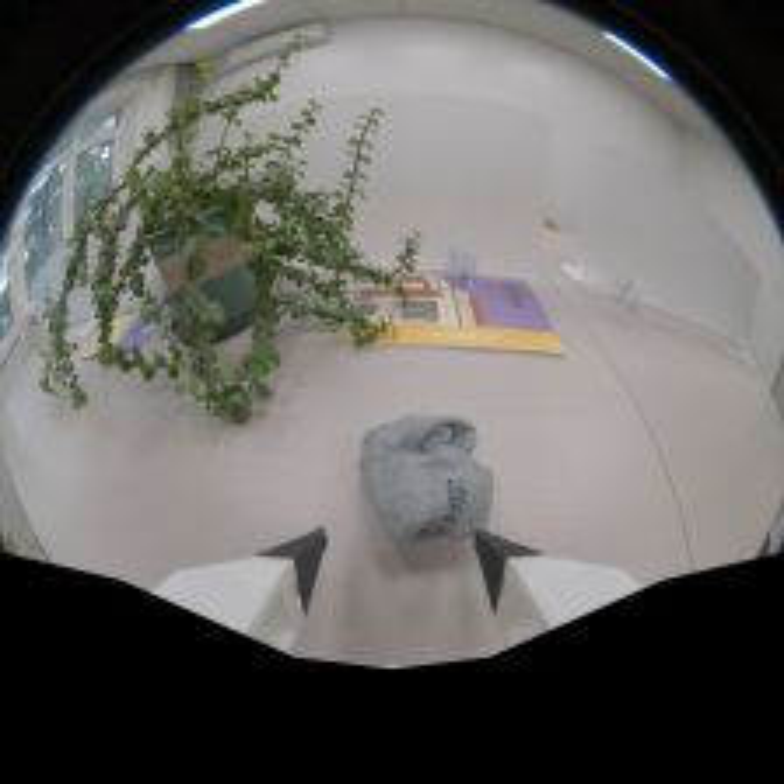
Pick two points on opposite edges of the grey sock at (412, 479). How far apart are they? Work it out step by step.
Physical size ≈ 7.7 cm
Edges: (362, 479), (491, 479)
Size in pixels = 491 − 362 = 129 px
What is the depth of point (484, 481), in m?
0.163
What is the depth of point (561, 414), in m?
0.259
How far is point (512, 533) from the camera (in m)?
0.182
